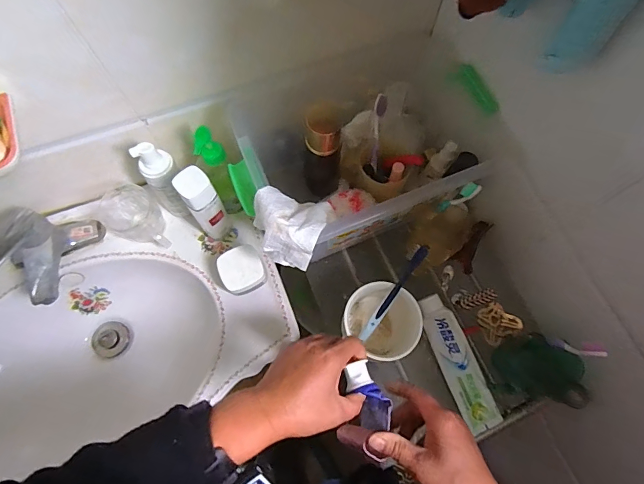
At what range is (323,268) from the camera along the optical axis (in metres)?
0.61

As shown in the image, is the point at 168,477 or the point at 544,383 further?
the point at 544,383

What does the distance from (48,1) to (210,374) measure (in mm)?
467

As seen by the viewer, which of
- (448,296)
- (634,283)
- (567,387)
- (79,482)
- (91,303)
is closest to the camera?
(79,482)

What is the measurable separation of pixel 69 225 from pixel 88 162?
124mm

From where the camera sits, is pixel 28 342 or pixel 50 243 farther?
pixel 28 342

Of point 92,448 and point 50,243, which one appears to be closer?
point 92,448

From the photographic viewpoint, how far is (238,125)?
0.57 metres

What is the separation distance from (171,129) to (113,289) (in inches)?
12.09

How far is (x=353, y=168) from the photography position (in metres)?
0.63

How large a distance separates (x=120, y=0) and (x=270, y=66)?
19.2 cm

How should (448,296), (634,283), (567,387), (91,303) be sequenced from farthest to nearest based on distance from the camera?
(91,303) → (448,296) → (567,387) → (634,283)

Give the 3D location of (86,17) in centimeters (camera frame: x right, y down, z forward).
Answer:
(-22.9, -21.9, 37.2)

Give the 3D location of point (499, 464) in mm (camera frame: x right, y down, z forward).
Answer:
(446, 555, 991)

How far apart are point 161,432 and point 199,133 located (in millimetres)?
343

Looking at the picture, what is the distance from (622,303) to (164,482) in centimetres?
50.6

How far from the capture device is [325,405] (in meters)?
0.36

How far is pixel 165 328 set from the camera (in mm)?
685

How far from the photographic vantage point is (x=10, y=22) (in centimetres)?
34.9

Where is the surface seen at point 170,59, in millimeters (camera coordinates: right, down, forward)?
(-178, -217, 452)

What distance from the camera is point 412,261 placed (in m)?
0.49

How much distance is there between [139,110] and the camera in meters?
0.50

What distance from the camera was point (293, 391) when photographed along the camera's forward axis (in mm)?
354
